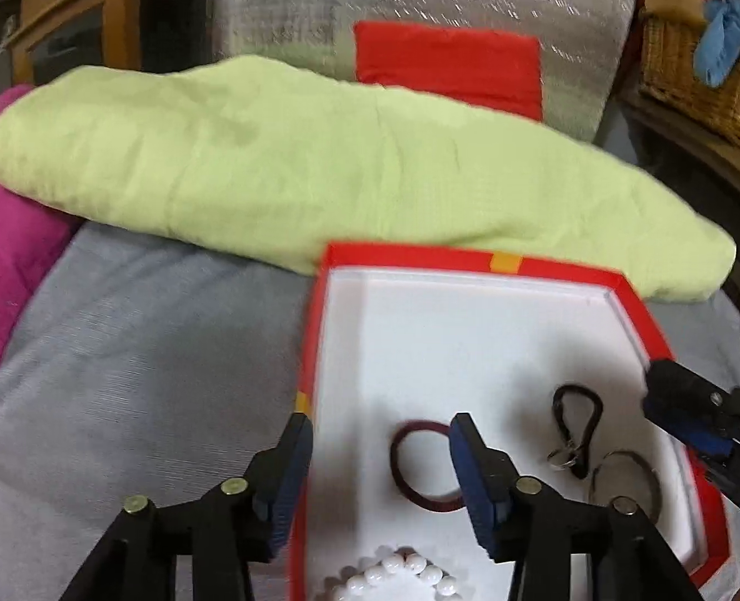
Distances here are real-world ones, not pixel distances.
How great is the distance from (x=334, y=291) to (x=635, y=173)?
1.276 ft

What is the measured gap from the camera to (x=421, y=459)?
0.158 metres

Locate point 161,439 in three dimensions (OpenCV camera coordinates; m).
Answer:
(-0.120, 0.076, 0.155)

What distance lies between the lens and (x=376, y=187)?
0.240m

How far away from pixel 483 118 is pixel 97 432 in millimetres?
471

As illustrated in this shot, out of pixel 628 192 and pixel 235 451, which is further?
pixel 628 192

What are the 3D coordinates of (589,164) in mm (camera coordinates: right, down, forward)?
(246, -161, 306)

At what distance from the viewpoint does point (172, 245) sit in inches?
10.39

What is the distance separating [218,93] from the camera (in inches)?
11.87

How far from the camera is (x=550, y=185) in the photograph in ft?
0.924

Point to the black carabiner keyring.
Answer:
(575, 425)

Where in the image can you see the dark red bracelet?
(423, 472)

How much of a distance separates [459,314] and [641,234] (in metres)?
0.237

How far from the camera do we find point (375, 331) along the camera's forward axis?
218mm

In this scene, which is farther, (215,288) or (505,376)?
(215,288)

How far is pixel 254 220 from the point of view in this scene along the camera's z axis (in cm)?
22.3

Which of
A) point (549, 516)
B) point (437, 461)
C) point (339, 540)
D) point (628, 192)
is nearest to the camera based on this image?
point (549, 516)

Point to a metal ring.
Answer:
(626,480)

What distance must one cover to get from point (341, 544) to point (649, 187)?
18.32 inches

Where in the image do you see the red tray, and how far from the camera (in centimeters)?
(495,260), 25.1 centimeters

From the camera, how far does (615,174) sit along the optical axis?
301mm
